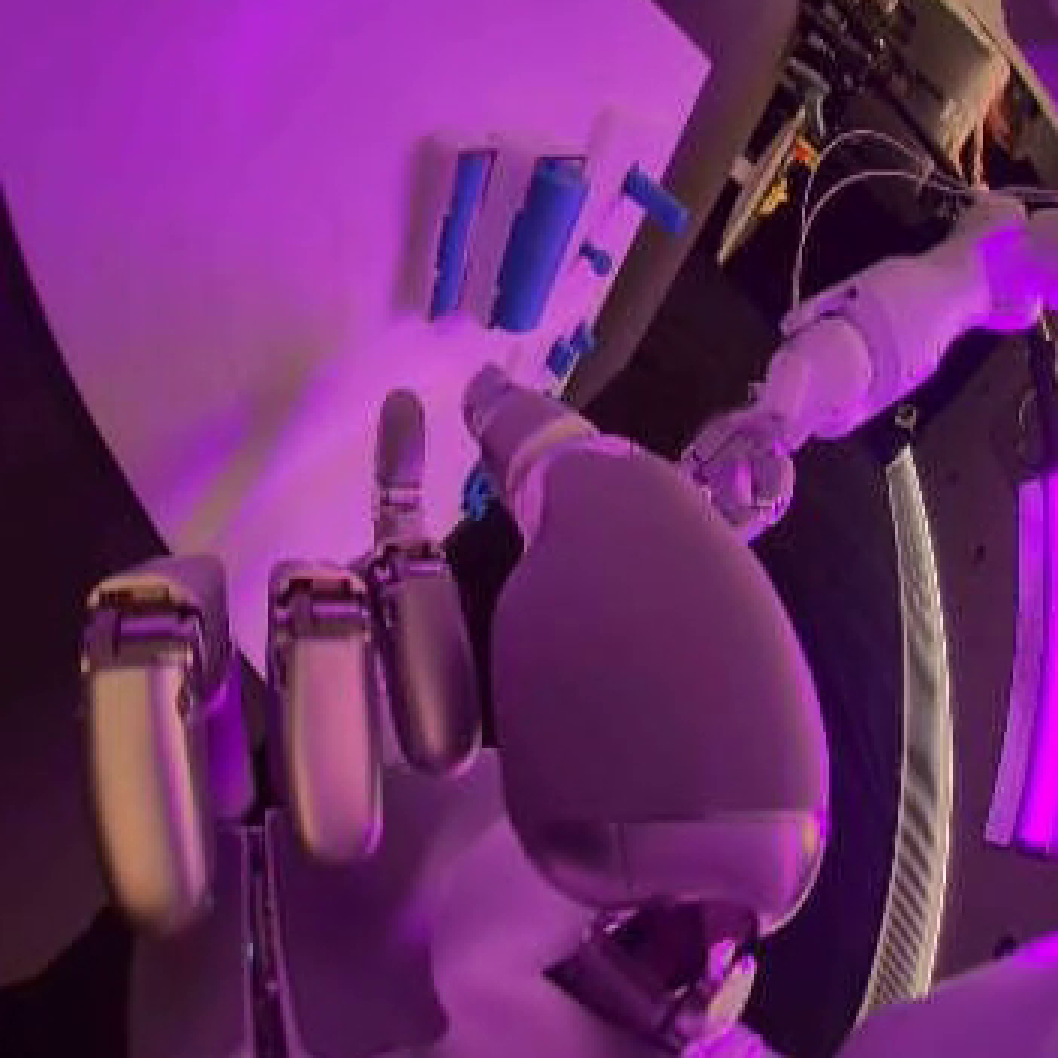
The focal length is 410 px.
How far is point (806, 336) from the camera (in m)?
0.281
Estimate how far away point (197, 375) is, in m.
0.096
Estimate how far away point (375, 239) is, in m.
0.119
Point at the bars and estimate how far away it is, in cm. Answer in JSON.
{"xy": [538, 242], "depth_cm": 14.3}
